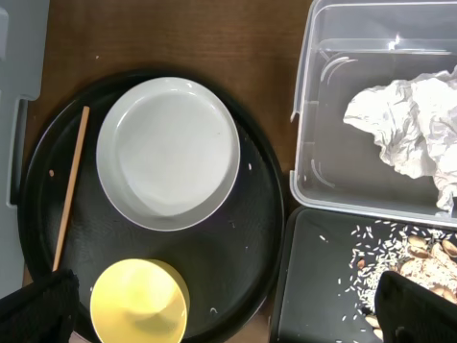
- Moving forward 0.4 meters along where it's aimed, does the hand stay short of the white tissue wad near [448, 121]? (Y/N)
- N
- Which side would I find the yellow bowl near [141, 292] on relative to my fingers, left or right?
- Left
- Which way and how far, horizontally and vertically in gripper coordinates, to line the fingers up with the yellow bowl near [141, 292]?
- 10.7 centimeters left / 23.2 centimeters down
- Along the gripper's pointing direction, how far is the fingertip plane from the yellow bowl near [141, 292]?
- 22.2 centimeters
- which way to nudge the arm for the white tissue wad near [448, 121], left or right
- Right
